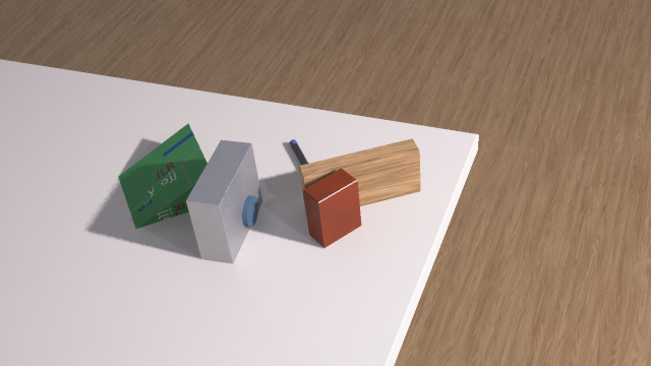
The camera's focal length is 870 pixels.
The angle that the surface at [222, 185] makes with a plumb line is 89°.
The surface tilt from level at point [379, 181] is 90°.
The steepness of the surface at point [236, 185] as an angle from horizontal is 89°.
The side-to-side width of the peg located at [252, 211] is 4.0 cm.
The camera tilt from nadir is 49°.
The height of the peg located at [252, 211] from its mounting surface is 0.6 cm.
